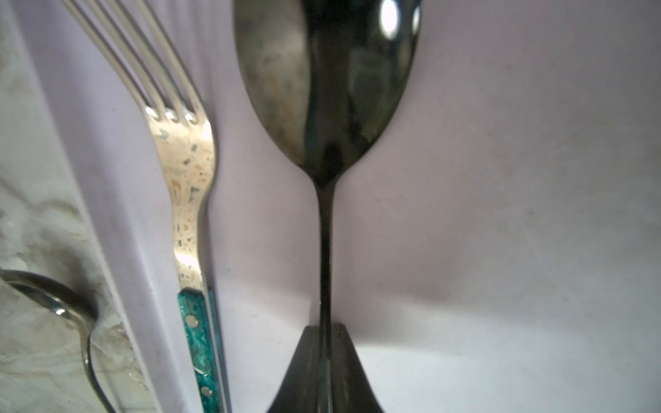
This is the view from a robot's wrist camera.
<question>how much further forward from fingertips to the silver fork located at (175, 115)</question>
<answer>13 mm</answer>
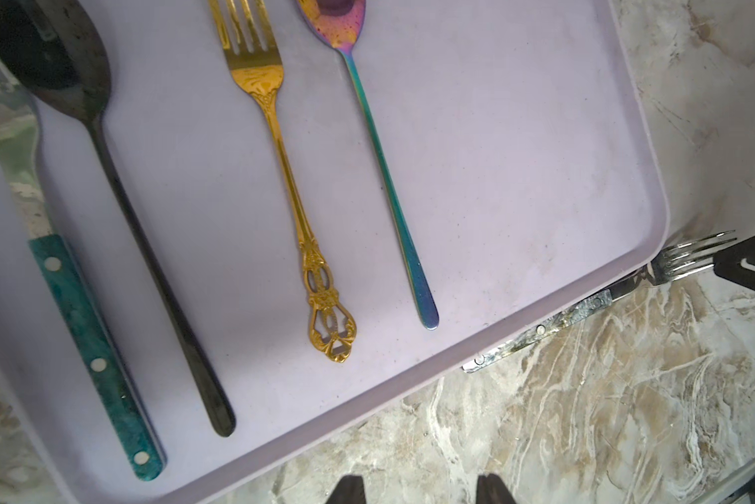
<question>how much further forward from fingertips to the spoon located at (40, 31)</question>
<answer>108 mm</answer>
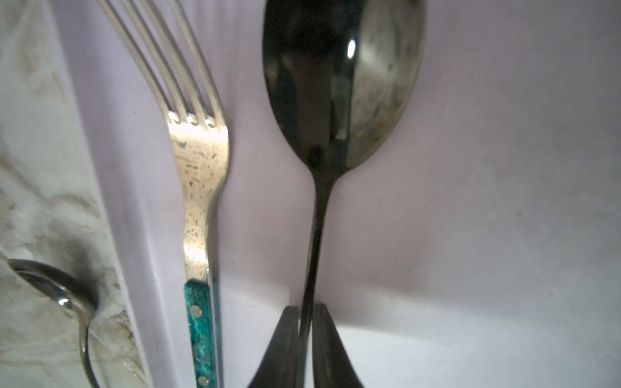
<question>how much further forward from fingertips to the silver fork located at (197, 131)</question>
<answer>13 mm</answer>
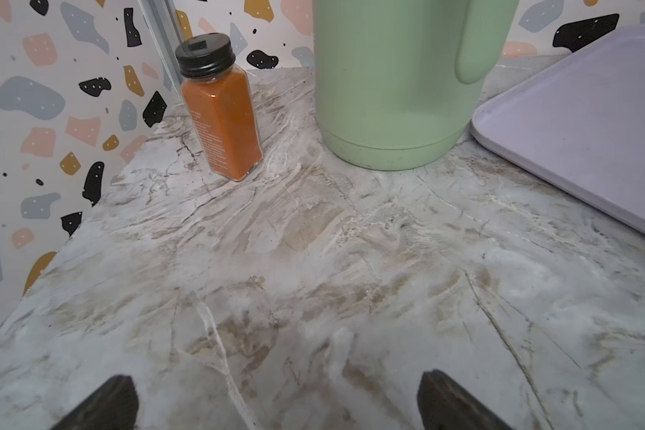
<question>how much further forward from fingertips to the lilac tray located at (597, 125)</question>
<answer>192 mm</answer>
